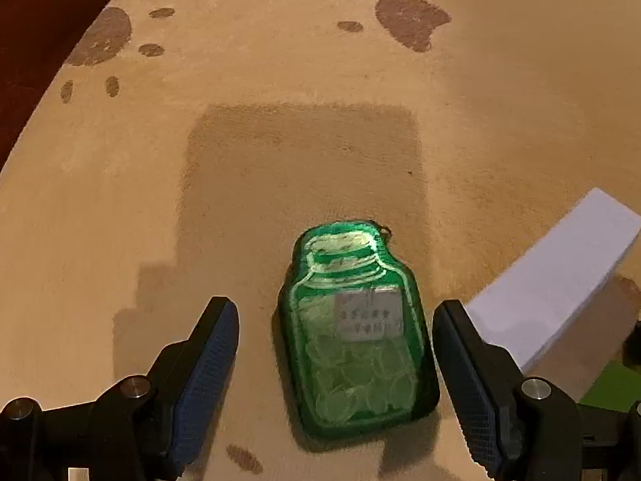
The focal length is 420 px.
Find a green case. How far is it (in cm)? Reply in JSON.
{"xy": [359, 357], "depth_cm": 11.3}
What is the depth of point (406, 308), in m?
0.120
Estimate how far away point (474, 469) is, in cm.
11.8
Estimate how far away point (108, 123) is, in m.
0.155
